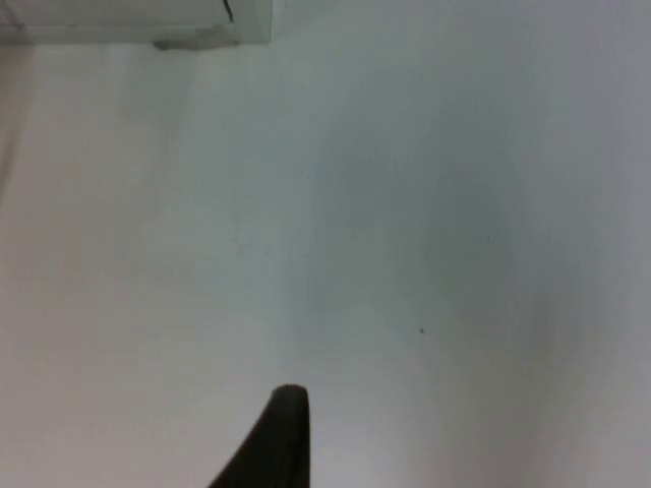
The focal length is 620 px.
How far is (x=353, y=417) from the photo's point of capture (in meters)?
0.337

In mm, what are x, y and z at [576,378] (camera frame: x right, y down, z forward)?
(135, 63, 334)

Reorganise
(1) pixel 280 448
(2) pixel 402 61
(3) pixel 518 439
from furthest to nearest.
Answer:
(2) pixel 402 61 > (3) pixel 518 439 > (1) pixel 280 448

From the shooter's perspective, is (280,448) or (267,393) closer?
(280,448)

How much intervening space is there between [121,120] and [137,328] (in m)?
0.131

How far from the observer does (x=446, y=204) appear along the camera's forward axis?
14.19 inches

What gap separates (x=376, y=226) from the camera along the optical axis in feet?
1.182

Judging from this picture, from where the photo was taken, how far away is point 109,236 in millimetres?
370

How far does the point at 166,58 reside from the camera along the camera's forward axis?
39.4 centimetres

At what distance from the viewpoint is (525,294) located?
34.6 cm

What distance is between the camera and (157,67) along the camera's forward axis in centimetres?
39.3

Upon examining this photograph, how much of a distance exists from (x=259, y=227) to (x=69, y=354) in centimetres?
13.0

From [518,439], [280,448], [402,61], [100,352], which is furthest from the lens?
[402,61]

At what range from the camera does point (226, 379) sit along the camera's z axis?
347 mm

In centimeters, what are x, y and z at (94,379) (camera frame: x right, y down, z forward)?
(-12.9, 6.7, 35.2)

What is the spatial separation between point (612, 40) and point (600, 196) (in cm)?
10.0

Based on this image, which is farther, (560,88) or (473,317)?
(560,88)

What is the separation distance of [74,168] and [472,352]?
0.260 m

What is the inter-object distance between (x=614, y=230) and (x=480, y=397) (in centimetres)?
12.1

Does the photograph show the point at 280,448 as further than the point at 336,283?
No

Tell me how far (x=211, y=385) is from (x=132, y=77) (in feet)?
0.653

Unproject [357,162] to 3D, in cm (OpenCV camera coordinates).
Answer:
(2.0, -6.0, 37.0)

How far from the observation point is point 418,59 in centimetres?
38.2
